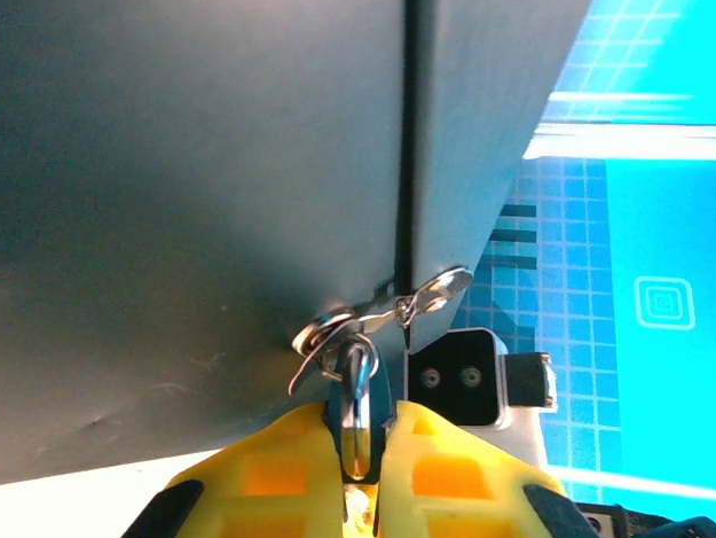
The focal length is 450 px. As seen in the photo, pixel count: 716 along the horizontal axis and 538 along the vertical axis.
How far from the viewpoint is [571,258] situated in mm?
675

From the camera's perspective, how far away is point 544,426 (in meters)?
0.607

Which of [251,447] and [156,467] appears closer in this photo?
[251,447]

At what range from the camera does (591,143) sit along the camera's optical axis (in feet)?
2.321

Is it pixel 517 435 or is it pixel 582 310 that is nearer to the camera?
pixel 517 435

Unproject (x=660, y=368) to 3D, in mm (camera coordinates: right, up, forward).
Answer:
(417, -137, 611)

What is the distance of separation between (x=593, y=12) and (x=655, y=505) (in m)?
0.613

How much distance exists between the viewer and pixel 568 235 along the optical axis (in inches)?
27.03

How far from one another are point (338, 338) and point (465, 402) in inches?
5.18

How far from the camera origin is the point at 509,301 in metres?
0.667

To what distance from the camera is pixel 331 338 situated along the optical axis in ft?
0.242

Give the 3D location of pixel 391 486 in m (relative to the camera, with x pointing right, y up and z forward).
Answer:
(0.005, -0.030, 0.061)

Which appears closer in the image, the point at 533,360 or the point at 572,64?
the point at 533,360

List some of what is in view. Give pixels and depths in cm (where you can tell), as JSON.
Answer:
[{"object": "padlock", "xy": [355, 398], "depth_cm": 6.7}, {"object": "box", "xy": [195, 201]}, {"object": "bright metal hasp", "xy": [332, 334], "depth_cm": 7.4}]

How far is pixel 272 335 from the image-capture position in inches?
2.61

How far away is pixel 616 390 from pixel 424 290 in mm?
654

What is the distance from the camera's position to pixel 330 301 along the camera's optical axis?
2.62 inches

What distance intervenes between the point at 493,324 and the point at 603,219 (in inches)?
9.44
